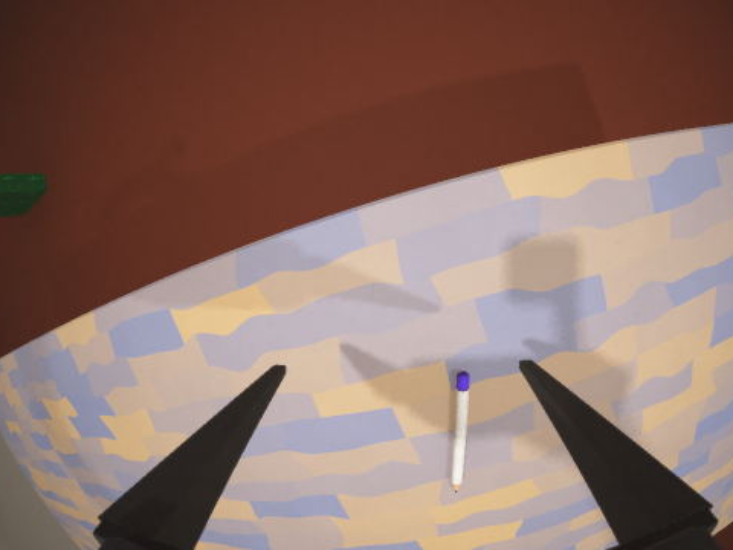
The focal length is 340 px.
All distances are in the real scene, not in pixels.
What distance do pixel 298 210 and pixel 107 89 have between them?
110.2cm

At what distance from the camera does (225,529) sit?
0.839 ft

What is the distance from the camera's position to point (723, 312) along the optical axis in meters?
0.16

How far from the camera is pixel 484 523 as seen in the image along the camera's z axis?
0.21 m

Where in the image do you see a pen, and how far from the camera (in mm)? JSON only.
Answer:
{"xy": [460, 428], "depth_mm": 191}

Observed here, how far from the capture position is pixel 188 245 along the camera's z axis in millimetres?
1100

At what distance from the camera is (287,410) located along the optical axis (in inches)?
8.39

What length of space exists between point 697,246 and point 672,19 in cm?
147.4

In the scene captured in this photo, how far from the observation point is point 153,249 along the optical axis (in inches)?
44.36

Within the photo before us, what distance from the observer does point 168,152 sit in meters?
1.05

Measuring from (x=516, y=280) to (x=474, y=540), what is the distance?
225 mm

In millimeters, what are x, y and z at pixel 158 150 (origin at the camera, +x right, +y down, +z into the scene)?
(-777, -451, 1056)

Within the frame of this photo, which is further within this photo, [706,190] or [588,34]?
[588,34]

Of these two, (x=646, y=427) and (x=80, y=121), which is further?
(x=80, y=121)

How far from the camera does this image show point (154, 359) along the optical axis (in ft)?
0.73

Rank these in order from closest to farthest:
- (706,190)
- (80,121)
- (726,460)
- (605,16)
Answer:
(706,190) < (726,460) < (605,16) < (80,121)

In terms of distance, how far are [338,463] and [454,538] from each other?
0.412ft

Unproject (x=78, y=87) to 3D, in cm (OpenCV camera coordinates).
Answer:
(-139.6, -87.1, 106.3)
